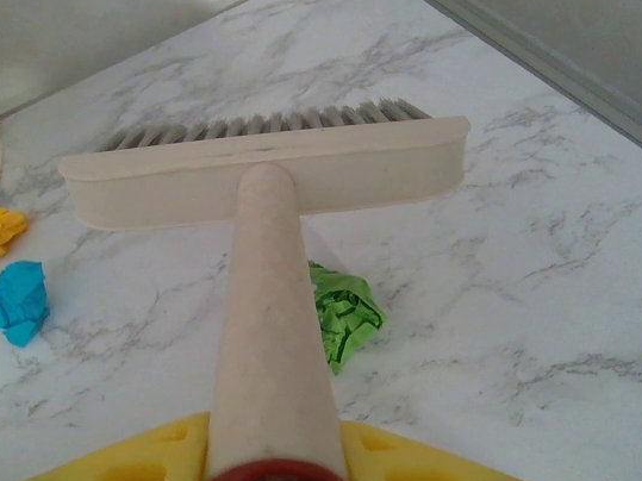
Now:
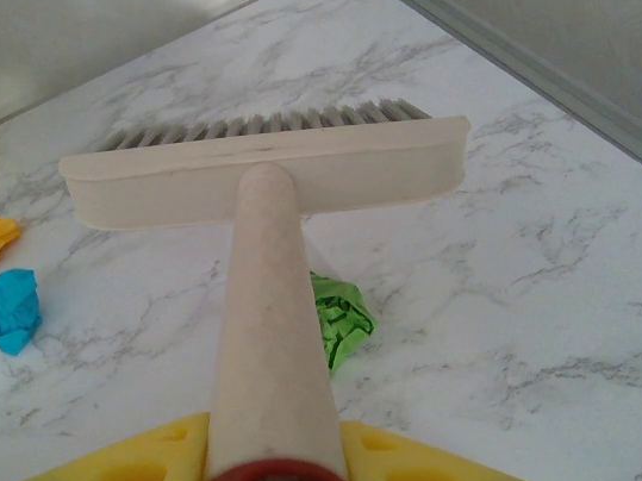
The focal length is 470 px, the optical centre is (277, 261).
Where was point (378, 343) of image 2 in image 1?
[386, 337]
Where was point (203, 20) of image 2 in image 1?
[211, 12]
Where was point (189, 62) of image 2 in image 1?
[197, 54]
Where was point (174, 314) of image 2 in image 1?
[181, 307]
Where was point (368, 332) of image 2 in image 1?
[377, 326]
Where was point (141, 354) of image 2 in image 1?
[148, 346]
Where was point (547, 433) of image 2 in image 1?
[557, 430]
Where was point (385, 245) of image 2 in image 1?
[394, 239]
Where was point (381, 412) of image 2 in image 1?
[389, 407]
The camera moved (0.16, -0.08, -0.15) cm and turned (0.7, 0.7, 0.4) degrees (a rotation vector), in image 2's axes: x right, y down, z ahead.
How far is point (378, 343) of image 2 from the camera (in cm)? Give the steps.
Same point in image 1: (386, 337)
Lens distortion: small
Corrected for the turn = (386, 337) rotated by (-0.7, -0.7, -0.4) degrees = (381, 342)
Disparity in x = 381 - 378 = 3 px, too small to triangulate
Depth by eye ≈ 26.6 cm
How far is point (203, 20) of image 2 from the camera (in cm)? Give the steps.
Same point in image 1: (211, 12)
Lens distortion: small
Corrected for the turn = (211, 12) rotated by (-0.7, -0.7, -0.4) degrees = (204, 19)
Disparity in x = 204 - 203 = 1 px, too small to triangulate
Depth by eye ≈ 55.9 cm
